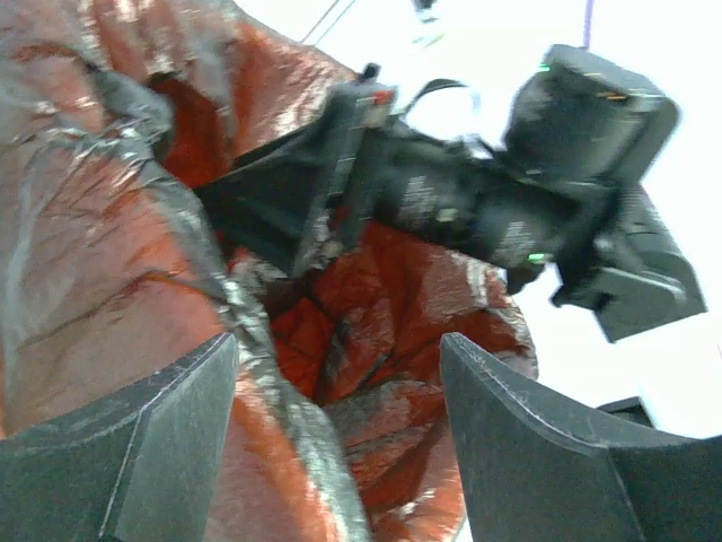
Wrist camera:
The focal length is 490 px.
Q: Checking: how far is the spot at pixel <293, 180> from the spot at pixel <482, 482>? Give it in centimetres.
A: Just about 17.3 cm.
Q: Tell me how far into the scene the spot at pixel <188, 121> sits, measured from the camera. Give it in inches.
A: 11.1 in or so.
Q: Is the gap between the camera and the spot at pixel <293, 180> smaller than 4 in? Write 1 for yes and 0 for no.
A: 0
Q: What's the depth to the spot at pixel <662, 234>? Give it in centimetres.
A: 26.8 cm or so.
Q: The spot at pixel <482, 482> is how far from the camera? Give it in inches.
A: Roughly 4.2 in.
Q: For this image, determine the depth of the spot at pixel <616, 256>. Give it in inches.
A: Somewhere near 10.0 in.
